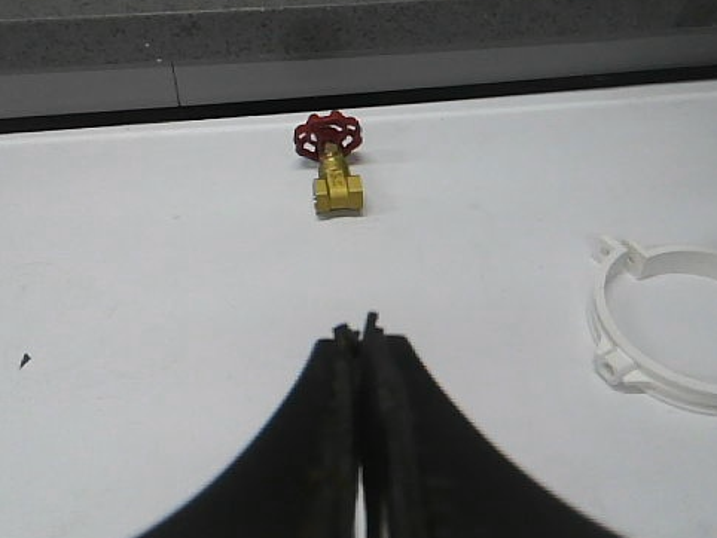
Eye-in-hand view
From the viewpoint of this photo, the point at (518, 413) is 16 inches away.
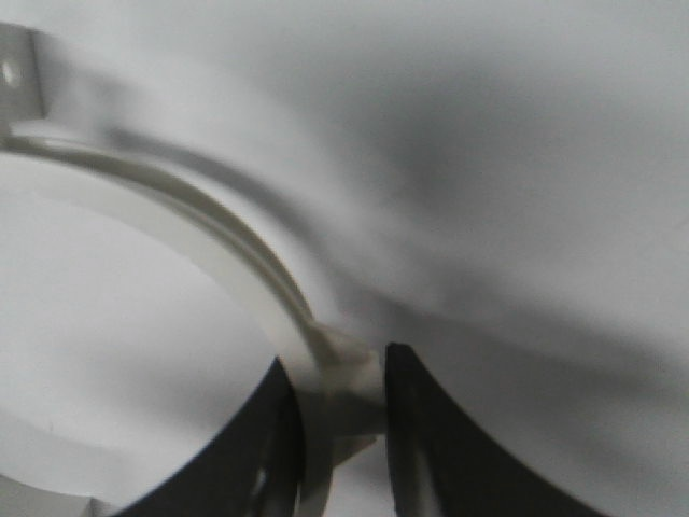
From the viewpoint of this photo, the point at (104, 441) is 6 inches away.
